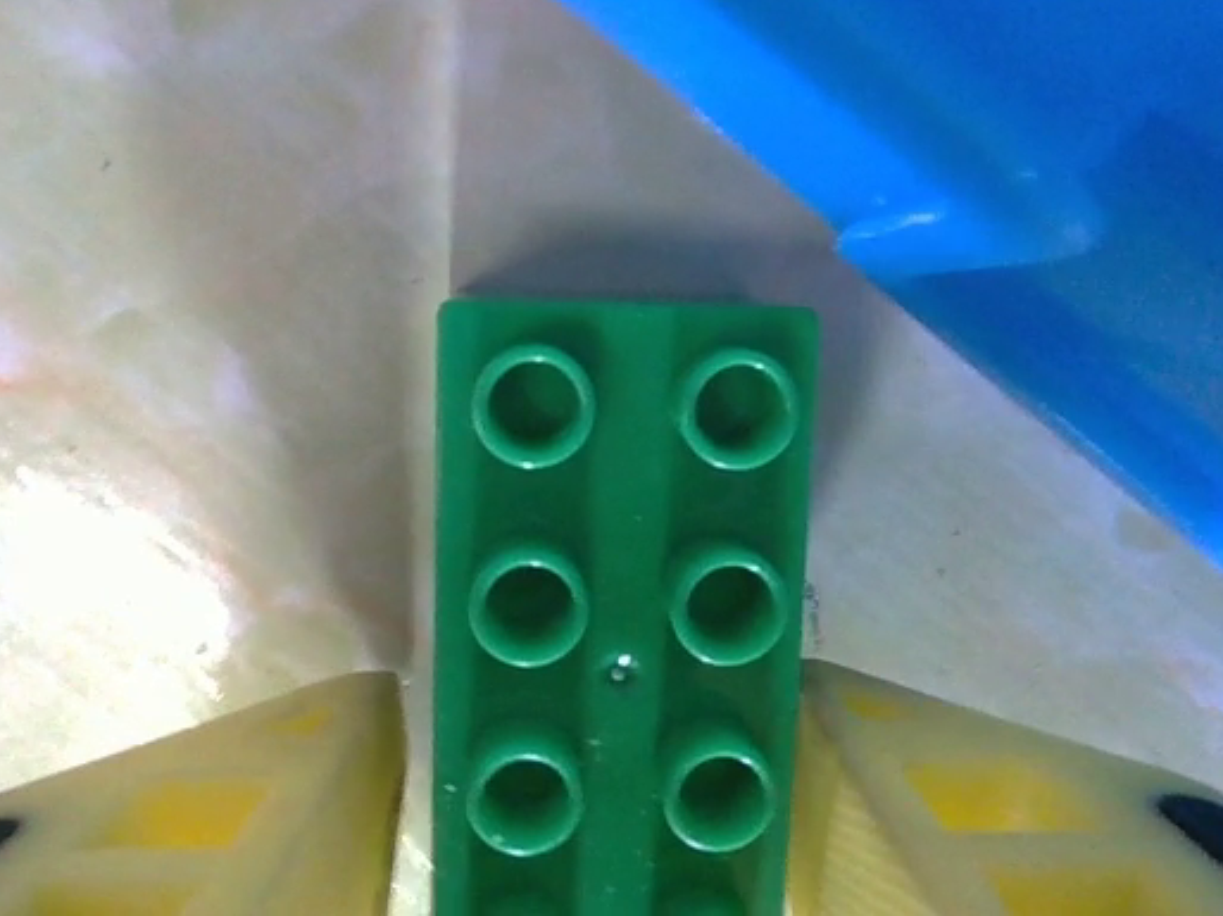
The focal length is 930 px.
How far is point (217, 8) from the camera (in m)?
0.089
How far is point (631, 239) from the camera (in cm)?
9.4
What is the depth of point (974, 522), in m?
0.100
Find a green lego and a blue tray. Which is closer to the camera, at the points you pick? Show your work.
Green lego: at (622, 441), depth ≈ 7.7 cm
Blue tray: at (1002, 10), depth ≈ 3.9 cm
Depths: 3.9 < 7.7
Closer to the camera: blue tray
